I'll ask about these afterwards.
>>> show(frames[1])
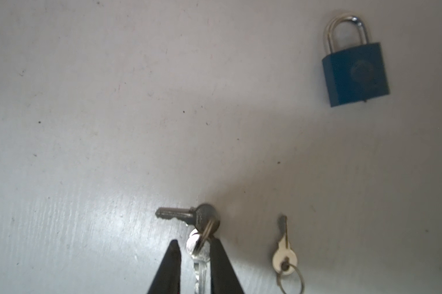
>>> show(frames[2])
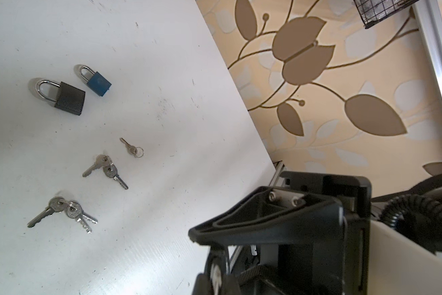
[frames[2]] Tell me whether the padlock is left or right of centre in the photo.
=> Left
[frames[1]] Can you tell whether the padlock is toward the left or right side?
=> Right
